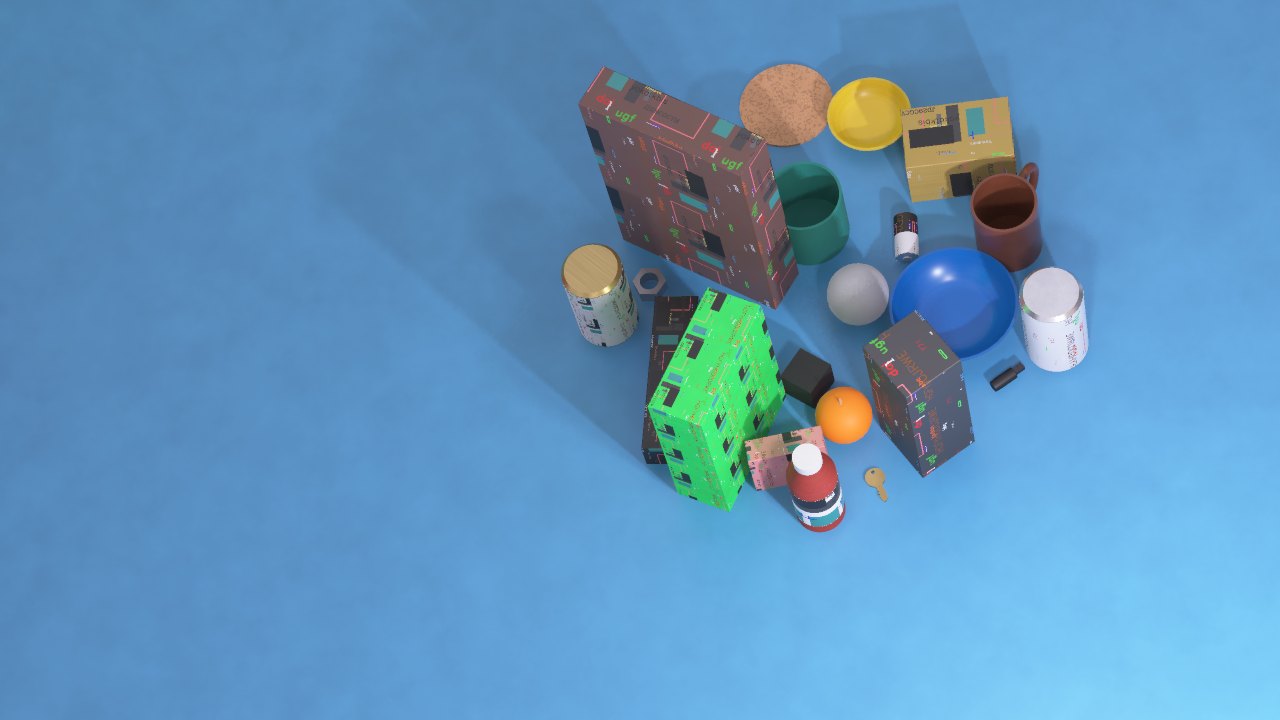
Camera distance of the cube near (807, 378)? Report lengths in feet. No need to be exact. Approx. 13 feet.
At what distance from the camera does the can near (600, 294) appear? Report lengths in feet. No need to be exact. Approx. 13 feet.
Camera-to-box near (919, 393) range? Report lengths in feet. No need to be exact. Approx. 12 feet.
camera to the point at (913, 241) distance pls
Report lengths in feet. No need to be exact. Approx. 13 feet.
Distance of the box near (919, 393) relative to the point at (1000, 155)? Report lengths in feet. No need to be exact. Approx. 1 foot.
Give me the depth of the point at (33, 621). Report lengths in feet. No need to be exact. Approx. 13 feet.
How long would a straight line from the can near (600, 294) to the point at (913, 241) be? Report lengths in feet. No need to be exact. Approx. 1 foot.
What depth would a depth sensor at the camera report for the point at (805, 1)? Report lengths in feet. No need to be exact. Approx. 14 feet.
